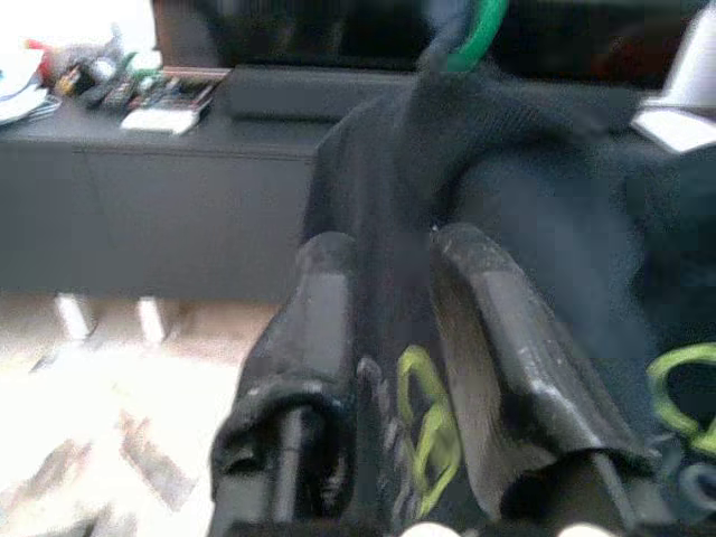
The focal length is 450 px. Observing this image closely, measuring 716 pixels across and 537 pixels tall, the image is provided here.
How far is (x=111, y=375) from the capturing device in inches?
41.51

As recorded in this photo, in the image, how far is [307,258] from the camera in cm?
7.9

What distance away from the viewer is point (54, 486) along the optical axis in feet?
2.756

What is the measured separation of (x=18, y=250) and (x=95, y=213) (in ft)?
0.631

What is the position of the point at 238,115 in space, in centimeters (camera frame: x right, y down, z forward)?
(-22.8, -28.6, 86.9)

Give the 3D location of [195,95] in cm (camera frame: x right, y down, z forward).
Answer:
(-32.5, -33.9, 90.4)

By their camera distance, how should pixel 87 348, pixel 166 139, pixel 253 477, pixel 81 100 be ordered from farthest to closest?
pixel 87 348 → pixel 81 100 → pixel 166 139 → pixel 253 477

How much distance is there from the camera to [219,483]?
6.0cm

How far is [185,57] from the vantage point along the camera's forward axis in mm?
927

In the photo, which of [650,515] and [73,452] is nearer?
[650,515]

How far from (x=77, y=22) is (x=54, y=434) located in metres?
0.865

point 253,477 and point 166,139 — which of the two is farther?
point 166,139

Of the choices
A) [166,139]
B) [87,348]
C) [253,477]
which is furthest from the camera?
[87,348]

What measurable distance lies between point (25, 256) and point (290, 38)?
0.676 meters

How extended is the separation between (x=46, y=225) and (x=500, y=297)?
990 millimetres

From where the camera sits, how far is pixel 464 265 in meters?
0.074

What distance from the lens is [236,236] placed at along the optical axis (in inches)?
33.36

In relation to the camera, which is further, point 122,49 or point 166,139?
point 122,49

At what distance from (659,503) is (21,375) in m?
1.295

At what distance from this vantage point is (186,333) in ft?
3.847

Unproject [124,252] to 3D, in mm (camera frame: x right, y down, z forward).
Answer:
(-450, -24, 873)

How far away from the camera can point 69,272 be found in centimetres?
90.0

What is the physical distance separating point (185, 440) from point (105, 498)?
0.160m
